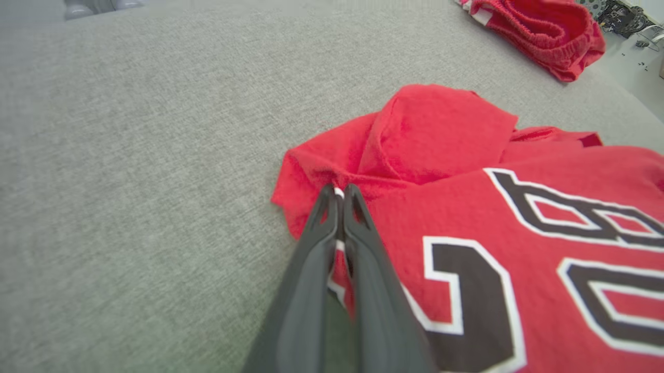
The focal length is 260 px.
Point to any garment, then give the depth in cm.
(x=467, y=156), 11 cm
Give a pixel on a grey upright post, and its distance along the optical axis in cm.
The camera can't see the grey upright post from here.
